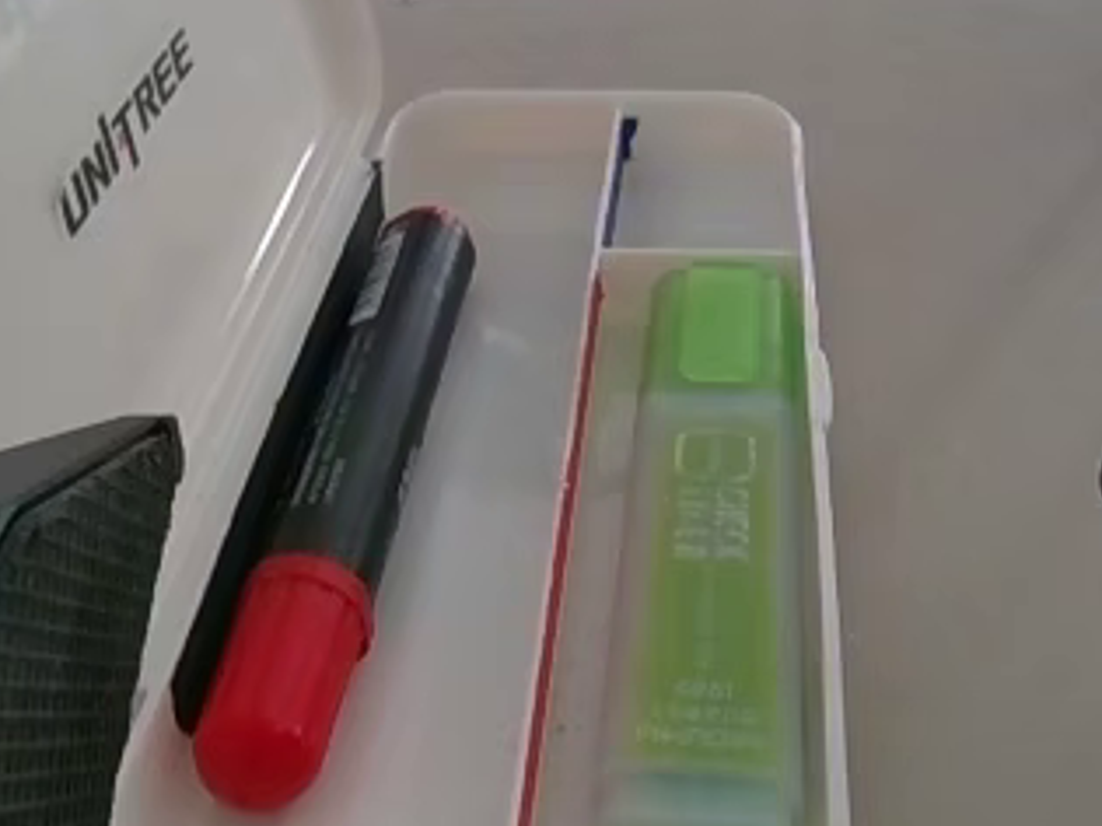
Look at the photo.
How wide must the gripper open to fit around the red marker? Tell me briefly.
Answer: 1.6 centimetres wide.
What is the distance between the camera and the lime-green highlighter? Tell me briefly.
Answer: Around 17.1 centimetres.
